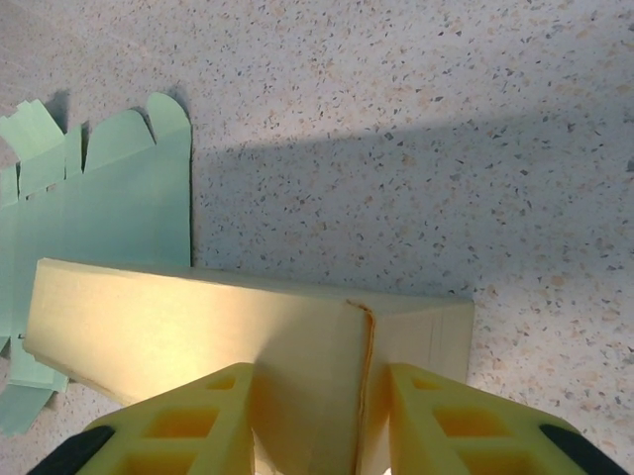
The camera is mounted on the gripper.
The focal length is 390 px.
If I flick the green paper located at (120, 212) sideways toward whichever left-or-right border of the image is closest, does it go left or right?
left
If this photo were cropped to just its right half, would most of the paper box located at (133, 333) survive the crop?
no
